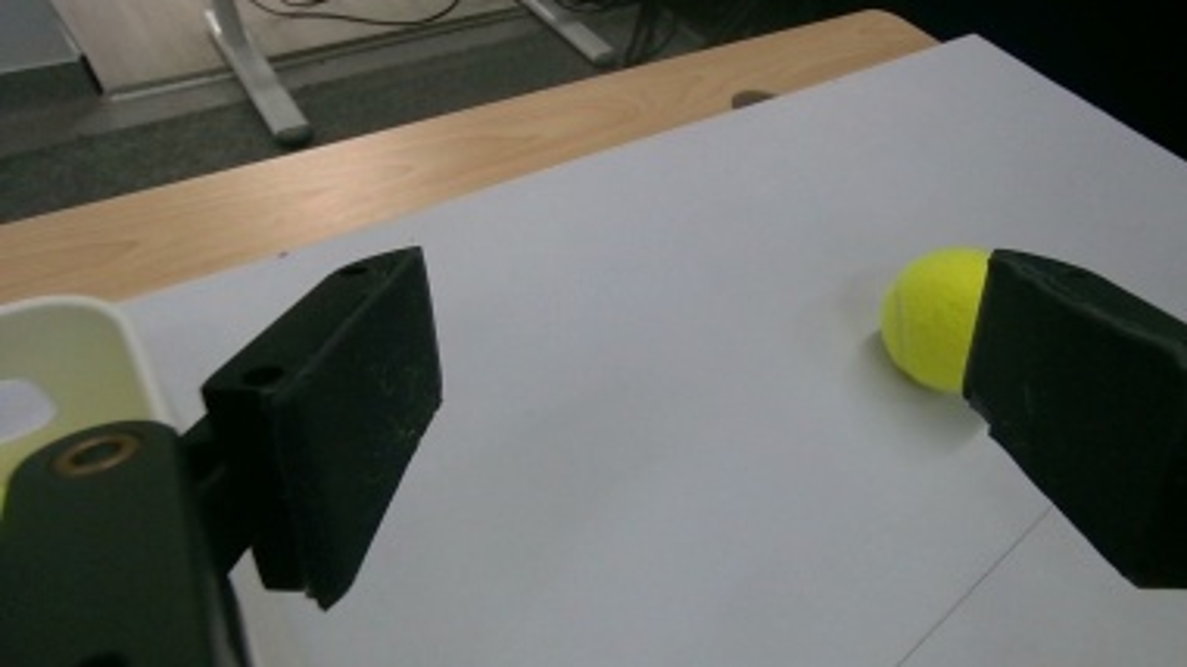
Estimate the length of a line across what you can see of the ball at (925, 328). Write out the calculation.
True size ≈ 5.9 cm
Edge pixels: (915, 380), (941, 252)
Size in pixels = √((941 − 915)² + (380 − 252)²) = 131 px
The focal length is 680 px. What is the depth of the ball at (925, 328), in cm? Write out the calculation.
Depth = focal length × true size / size in pixels = 680 × 5.9 / 131 = 30.6 cm
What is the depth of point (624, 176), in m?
0.400
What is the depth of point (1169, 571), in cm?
7.5
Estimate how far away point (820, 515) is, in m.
0.277
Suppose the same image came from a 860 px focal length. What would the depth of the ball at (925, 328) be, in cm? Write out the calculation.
Depth = focal length × true size / size in pixels = 860 × 5.9 / 131 = 38.7 cm
